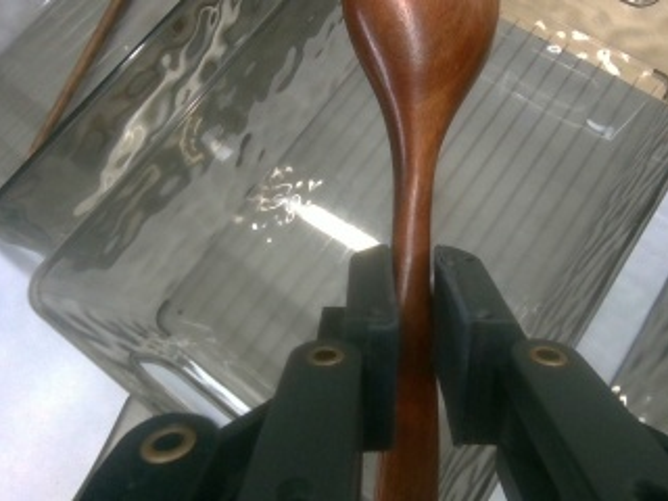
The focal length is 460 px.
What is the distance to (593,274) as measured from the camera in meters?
0.151

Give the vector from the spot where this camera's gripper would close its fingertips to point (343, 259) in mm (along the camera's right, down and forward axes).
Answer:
(-13, -2, 110)

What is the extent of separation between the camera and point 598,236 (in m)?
0.190

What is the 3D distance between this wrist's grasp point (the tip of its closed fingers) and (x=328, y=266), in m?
0.112

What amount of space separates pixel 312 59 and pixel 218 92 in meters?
0.059

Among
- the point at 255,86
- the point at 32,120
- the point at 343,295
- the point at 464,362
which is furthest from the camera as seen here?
the point at 32,120

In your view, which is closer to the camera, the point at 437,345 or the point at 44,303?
the point at 437,345

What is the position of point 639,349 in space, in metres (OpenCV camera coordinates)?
(0.132, 0.043, 0.185)

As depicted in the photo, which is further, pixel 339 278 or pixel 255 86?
pixel 339 278

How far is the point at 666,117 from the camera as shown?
8.51 inches

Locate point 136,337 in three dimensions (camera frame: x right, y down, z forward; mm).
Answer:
(-79, 35, 191)

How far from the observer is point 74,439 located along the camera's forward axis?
0.715ft

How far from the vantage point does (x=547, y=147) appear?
0.222 metres

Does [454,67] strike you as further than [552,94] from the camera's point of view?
No

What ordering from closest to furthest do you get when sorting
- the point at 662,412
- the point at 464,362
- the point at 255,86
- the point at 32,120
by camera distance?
the point at 464,362, the point at 662,412, the point at 255,86, the point at 32,120

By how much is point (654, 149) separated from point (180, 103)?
8.39 inches

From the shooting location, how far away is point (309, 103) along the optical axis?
23.8 centimetres

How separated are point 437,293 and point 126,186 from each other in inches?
4.94

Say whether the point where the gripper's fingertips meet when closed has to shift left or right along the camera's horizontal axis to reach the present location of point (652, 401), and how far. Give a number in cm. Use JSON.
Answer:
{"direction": "right", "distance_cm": 9.4}

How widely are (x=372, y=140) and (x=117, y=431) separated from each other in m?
0.184

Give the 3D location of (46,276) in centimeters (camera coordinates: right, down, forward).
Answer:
(-9.3, 0.9, 15.6)

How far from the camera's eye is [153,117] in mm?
200

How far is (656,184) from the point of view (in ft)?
0.456

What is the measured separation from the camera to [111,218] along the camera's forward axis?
6.59 inches

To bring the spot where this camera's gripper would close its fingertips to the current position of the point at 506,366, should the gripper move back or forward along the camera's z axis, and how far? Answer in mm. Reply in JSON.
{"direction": "back", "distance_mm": 45}

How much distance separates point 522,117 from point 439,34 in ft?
0.551

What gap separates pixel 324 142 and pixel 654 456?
0.213 metres
